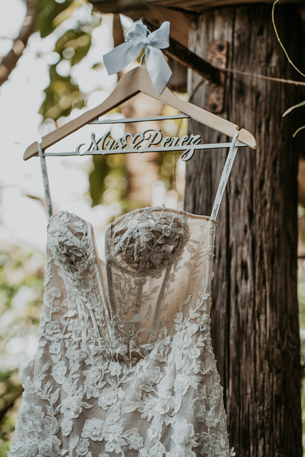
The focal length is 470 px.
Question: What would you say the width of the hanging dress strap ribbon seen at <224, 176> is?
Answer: 1.2 centimeters

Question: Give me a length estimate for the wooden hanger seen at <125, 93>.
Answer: 43.2 centimeters

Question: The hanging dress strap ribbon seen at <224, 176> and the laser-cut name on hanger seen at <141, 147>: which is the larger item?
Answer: the laser-cut name on hanger

